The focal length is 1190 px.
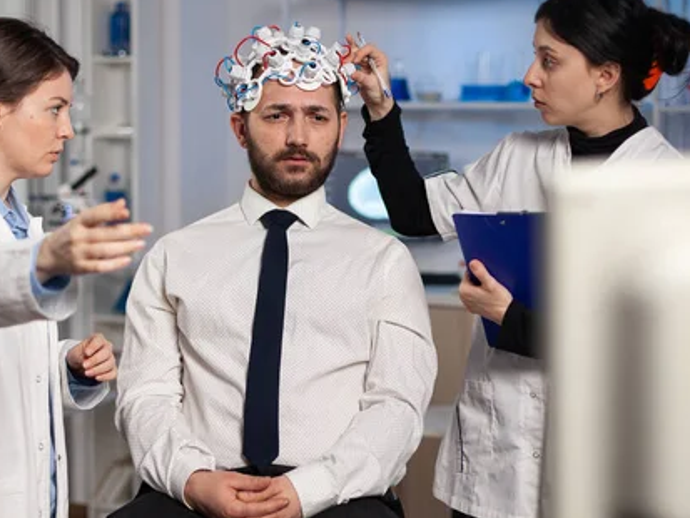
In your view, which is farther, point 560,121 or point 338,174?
point 338,174

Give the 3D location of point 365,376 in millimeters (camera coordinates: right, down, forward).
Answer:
(35, 204, 2066)

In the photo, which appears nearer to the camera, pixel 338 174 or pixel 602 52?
pixel 602 52

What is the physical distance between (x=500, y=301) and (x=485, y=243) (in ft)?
0.32

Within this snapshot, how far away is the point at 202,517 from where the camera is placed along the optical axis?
188 cm

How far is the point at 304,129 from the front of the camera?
2130 millimetres

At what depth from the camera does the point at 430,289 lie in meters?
4.07

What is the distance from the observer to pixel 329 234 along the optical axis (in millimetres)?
2154

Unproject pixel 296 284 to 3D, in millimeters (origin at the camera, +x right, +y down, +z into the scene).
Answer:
(-84, 45, 2070)

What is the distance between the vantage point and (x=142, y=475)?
1.95 m

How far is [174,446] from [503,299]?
1.92 ft

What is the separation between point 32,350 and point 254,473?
42cm

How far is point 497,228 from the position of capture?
6.25ft

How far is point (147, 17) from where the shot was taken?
13.0 feet

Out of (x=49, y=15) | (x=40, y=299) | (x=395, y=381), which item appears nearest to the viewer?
(x=40, y=299)

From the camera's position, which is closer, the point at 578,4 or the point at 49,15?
the point at 578,4

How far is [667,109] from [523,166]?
1.81 meters

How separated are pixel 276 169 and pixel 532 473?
692mm

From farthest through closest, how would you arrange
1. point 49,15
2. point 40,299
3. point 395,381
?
point 49,15
point 395,381
point 40,299

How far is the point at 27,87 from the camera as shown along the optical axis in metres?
1.86

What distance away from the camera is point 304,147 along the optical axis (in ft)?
6.99

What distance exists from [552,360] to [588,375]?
22 millimetres

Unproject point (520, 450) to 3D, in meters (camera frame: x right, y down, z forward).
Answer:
(0.30, 0.32, 2.02)
